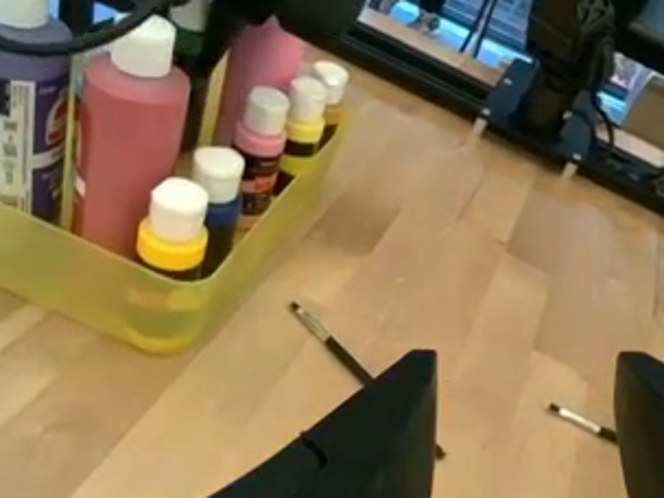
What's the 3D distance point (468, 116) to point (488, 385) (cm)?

38.2 cm

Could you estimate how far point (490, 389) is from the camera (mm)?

460 mm

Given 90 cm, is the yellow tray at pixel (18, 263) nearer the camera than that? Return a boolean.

True

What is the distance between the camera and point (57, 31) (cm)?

37.7 cm

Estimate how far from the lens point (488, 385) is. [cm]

46.1 cm

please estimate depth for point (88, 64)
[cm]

36.4 cm

